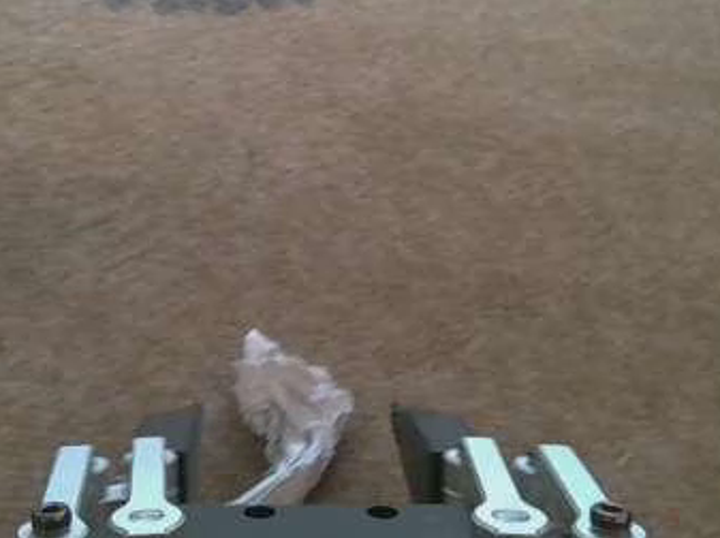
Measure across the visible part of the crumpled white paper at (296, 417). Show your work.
Real span ≈ 2.9 cm
Edges: (241, 417), (348, 418)
Apparent span = √((348 − 241)² + (418 − 417)²) = 107 px
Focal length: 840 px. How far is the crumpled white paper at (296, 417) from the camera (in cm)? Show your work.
Distance from the camera = focal length × real span ÷ apparent span = 840 × 2.9 ÷ 107 = 22.8 cm
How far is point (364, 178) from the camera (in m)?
0.334
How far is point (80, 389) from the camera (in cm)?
23.8
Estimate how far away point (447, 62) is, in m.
0.419
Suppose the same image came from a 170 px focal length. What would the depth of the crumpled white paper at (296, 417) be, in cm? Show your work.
Distance from the camera = focal length × real span ÷ apparent span = 170 × 2.9 ÷ 107 = 4.6 cm
